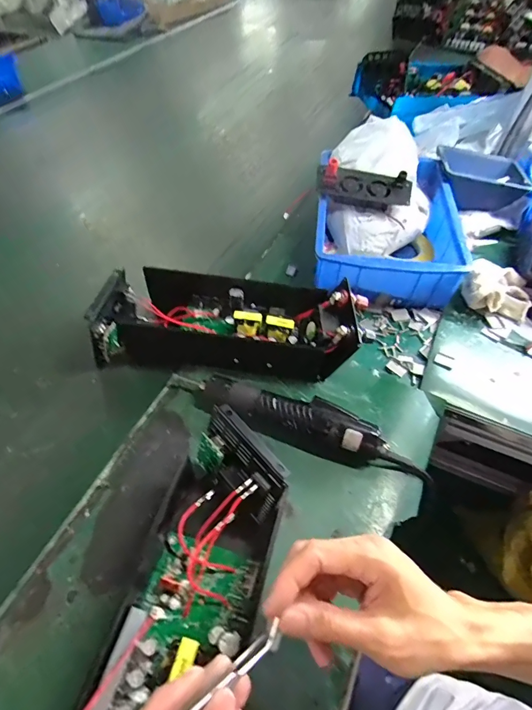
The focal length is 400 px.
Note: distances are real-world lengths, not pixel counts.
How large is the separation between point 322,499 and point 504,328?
0.347 meters

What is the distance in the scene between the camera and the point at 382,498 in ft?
1.346

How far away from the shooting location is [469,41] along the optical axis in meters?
1.040

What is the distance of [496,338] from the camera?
1.762 feet

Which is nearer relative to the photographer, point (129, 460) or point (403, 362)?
point (129, 460)

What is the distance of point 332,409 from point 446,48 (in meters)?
1.233

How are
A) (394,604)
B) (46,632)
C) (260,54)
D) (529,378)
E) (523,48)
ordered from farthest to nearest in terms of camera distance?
(523,48) → (260,54) → (529,378) → (46,632) → (394,604)

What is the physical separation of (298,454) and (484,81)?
83.1 cm

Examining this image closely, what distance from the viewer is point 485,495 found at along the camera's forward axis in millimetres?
1024

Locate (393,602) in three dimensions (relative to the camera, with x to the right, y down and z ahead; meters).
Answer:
(0.078, 0.152, 0.247)

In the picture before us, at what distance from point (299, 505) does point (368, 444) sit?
0.307ft

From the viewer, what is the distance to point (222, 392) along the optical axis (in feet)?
1.452

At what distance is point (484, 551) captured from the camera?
102.3 centimetres

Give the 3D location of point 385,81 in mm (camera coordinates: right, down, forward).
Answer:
(236, -542, 796)

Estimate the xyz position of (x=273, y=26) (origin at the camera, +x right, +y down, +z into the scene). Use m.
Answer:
(0.030, -1.272, 1.558)

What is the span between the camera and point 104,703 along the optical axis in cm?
27.4

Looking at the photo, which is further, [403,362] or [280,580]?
[403,362]

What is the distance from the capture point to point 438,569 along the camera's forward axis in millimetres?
1045

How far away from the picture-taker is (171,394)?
18.54 inches

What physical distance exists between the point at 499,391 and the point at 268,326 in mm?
292

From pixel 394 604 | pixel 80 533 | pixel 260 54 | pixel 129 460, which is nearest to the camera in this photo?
pixel 394 604

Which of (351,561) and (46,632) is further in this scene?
(46,632)

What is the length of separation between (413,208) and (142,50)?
1.049m
